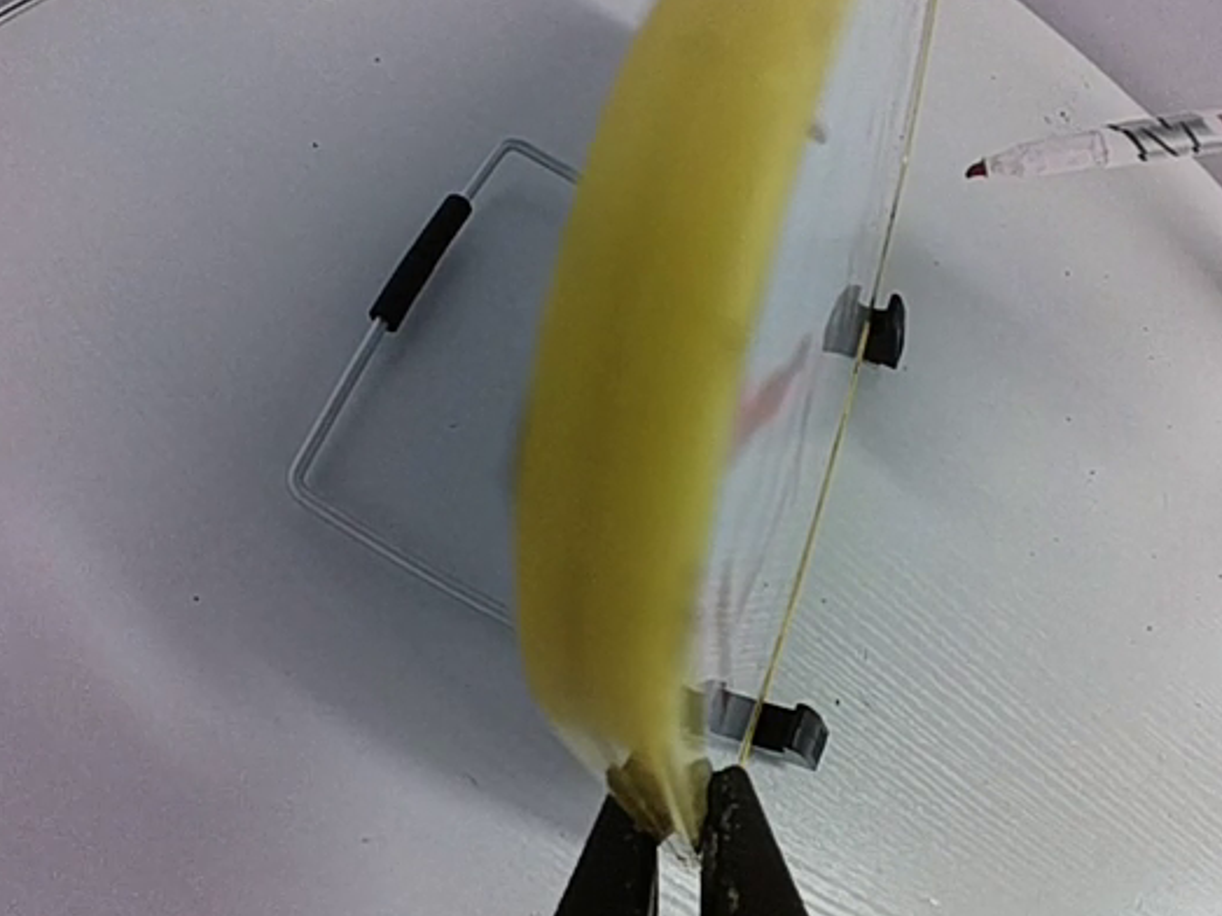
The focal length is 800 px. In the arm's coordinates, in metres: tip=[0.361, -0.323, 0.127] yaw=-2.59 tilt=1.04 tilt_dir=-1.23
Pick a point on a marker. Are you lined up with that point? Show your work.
Marker: pixel (1188, 134)
Where the gripper would land if lowered vertically: (538, 808)
Error right in the image: about 0.102 m
Error up in the image: about 0.123 m
Image right, in the arm's axes = (cos(yaw), sin(yaw)) = (cos(-2.59), sin(-2.59)) = (-0.852, -0.524)
Image up, in the arm's axes = (-sin(yaw), cos(yaw)) = (0.524, -0.852)
Move = error right * image right + error up * image up = 0.102 * (-0.852, -0.524) + 0.123 * (0.524, -0.852) = (-0.022, -0.158) m
Goal = tip + move = (0.361, -0.323) + (-0.022, -0.158) = (0.339, -0.481) m
Length of the move = sqrt((-0.022)^2 + (-0.158)^2) = 0.160 m
Lined up (within 0.02 m)? 0.160 >= 0.02, so no
